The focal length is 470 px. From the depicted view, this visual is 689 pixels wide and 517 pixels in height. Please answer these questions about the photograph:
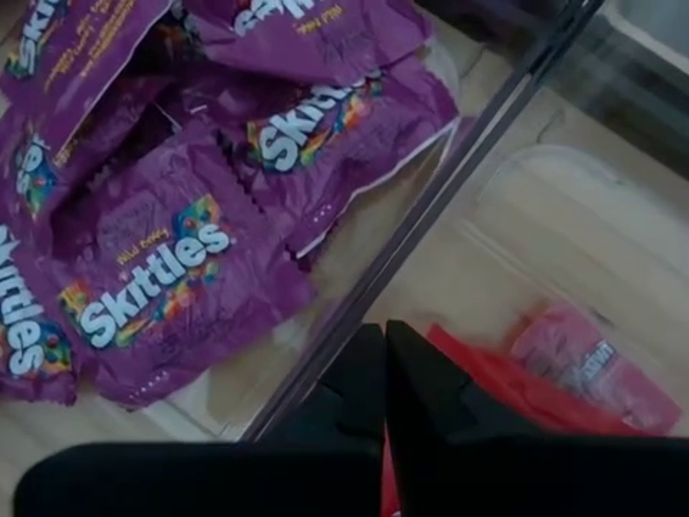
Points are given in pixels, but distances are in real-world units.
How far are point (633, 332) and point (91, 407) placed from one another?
0.204m

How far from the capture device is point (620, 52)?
0.173m

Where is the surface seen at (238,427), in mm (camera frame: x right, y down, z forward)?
(-39, 63, 171)

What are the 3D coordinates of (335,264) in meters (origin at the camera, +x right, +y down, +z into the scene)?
(-0.004, 0.003, 0.178)

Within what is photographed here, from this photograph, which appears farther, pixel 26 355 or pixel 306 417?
pixel 26 355

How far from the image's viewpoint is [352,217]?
0.180 m

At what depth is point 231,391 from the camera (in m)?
0.173

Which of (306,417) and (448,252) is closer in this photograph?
(306,417)

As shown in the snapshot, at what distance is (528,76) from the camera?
7.25 inches

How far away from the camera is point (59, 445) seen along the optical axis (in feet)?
0.561

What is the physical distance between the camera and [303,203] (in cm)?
15.1

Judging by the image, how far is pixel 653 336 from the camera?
6.76 inches

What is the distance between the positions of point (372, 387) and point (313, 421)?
0.55 inches

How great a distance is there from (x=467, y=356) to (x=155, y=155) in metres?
0.127

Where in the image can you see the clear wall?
[437, 203]

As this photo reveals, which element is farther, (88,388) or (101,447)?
(88,388)

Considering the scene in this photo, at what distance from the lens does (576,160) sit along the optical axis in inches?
7.15

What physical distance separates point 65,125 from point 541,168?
0.171m
